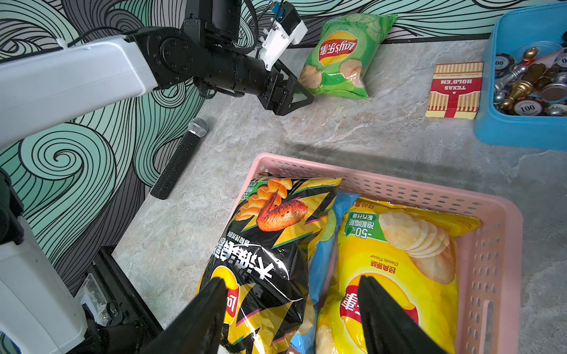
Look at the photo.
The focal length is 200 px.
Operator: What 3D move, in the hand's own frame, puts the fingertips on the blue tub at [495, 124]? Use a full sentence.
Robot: The arm brings its fingertips to the blue tub by translating the gripper 26.9 cm to the right, 2.6 cm up and 20.1 cm forward.
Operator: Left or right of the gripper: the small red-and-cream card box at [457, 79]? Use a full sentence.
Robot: In this image, the small red-and-cream card box sits on the gripper's right.
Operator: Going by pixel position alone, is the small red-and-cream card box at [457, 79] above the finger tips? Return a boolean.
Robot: True.
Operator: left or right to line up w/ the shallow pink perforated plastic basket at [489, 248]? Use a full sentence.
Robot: To bring the tool in line with the shallow pink perforated plastic basket, nudge it right.
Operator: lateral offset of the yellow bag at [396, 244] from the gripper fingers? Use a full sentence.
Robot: Lining my fingers up with the yellow bag at [396, 244] takes a sideways move of 12.6 cm to the right.
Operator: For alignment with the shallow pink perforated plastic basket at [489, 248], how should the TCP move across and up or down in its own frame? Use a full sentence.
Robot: The in-plane displacement from the gripper axis to the shallow pink perforated plastic basket at [489, 248] amounts to 21.5 cm to the right and 7.4 cm down.
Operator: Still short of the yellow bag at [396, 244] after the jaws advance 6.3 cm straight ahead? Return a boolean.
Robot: True
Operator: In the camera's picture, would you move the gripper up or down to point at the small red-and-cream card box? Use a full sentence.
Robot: To point straight at the small red-and-cream card box, the robot's hand shifts in its camera picture up.
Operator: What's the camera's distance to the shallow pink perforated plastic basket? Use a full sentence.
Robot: The depth at the shallow pink perforated plastic basket is 21.4 cm.
